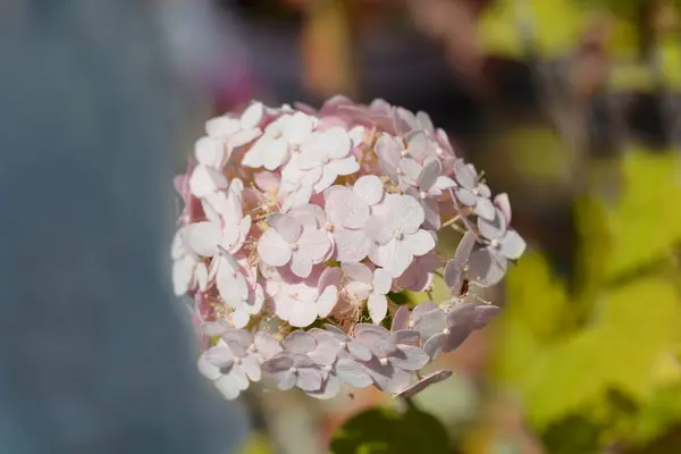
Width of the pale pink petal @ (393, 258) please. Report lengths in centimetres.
approx. 1.3 centimetres
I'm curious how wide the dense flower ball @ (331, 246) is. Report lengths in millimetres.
approx. 126 millimetres
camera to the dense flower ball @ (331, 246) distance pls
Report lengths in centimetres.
approx. 41.1 centimetres
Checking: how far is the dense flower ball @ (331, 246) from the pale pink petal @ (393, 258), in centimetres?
approx. 2.2 centimetres
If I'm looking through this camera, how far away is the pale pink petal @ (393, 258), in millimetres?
approx. 407 millimetres
